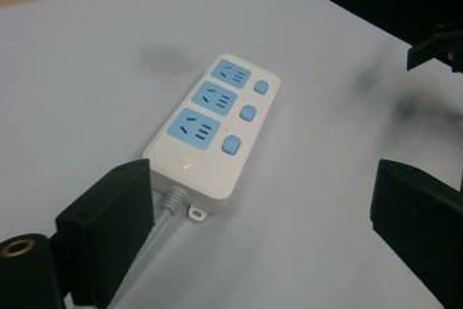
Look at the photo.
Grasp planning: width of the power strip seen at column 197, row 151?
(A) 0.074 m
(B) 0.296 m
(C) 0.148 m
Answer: (A) 0.074 m
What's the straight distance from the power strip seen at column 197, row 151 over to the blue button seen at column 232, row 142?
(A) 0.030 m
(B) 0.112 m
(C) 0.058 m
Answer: (A) 0.030 m
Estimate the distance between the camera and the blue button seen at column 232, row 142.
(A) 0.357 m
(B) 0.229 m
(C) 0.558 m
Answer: (B) 0.229 m
